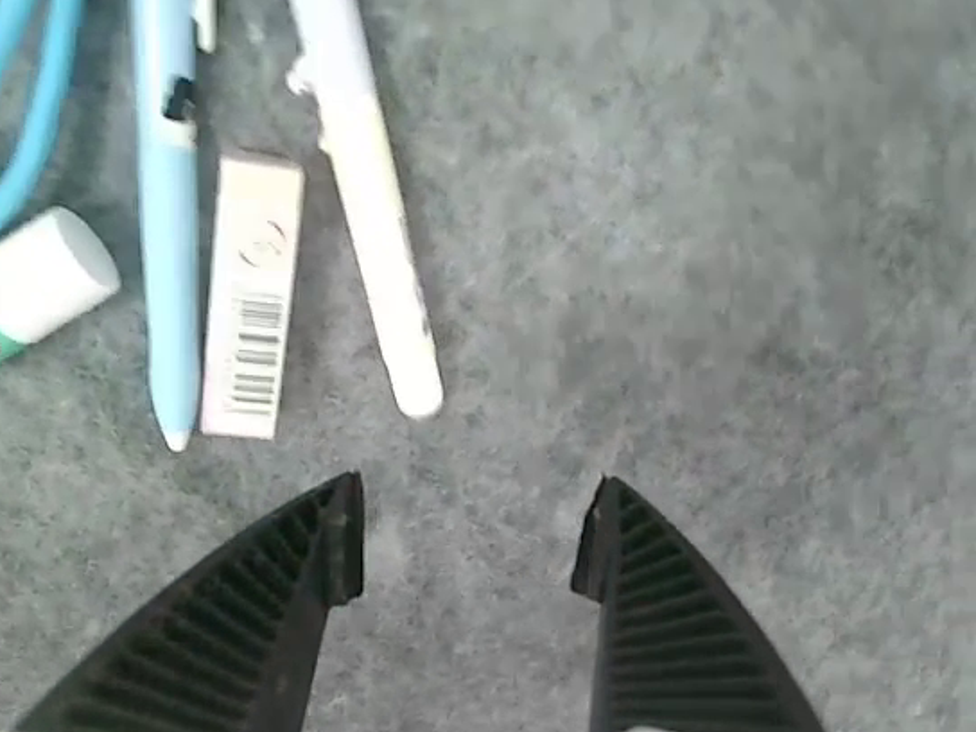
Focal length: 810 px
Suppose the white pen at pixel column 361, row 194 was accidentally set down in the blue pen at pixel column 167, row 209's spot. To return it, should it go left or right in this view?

right

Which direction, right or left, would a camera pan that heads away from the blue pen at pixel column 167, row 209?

right

